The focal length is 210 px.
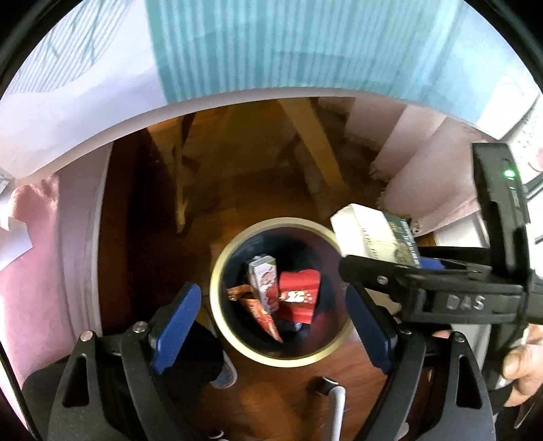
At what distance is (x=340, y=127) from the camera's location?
756 mm

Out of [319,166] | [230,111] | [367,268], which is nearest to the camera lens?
[367,268]

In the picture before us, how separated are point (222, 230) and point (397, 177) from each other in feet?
1.690

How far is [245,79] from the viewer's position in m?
0.062

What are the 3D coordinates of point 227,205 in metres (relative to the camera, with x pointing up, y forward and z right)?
(0.073, 0.627, -0.132)

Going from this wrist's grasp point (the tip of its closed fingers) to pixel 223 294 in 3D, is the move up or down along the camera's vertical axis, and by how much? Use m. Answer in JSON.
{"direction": "down", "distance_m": 0.072}

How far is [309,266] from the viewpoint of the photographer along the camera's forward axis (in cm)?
46.4

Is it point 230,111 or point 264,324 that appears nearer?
point 230,111

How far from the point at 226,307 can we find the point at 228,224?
0.321 meters

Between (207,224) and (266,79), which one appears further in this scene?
(207,224)

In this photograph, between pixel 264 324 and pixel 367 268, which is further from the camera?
pixel 264 324

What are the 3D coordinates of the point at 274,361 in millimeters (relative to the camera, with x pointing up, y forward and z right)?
(-193, 259, 5)

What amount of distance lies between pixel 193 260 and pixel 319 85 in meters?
0.560

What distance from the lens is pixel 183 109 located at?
6.9 centimetres

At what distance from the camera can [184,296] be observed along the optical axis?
0.092 m

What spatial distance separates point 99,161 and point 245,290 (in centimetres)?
41.8

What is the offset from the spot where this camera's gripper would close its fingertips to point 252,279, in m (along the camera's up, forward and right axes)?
(-0.067, 0.282, -0.037)

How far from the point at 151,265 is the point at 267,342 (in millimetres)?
398

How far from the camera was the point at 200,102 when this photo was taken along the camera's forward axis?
69mm

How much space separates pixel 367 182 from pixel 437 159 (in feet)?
1.105

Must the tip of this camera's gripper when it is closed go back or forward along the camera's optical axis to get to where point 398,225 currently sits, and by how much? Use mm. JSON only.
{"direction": "forward", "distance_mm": 40}

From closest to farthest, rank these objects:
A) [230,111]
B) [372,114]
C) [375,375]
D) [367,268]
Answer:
1. [367,268]
2. [230,111]
3. [375,375]
4. [372,114]

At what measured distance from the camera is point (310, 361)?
261mm

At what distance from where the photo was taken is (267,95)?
0.247ft

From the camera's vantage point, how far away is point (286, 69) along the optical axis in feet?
0.200

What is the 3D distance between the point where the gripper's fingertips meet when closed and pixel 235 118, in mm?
225

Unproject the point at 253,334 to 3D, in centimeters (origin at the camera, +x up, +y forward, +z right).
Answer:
(-20.7, 37.4, -3.5)
